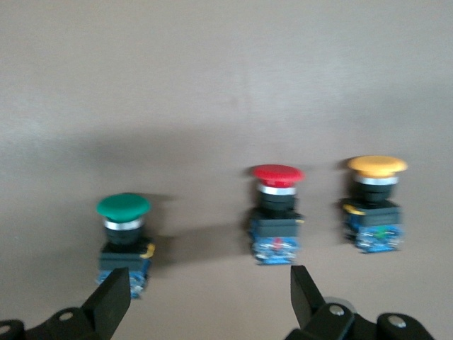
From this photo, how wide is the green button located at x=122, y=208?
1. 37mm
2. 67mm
1
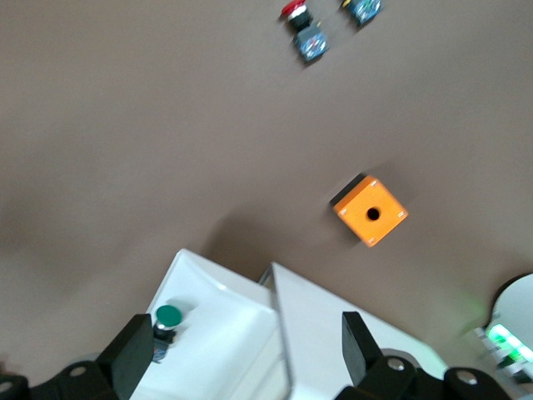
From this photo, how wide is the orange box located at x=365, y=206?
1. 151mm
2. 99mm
2
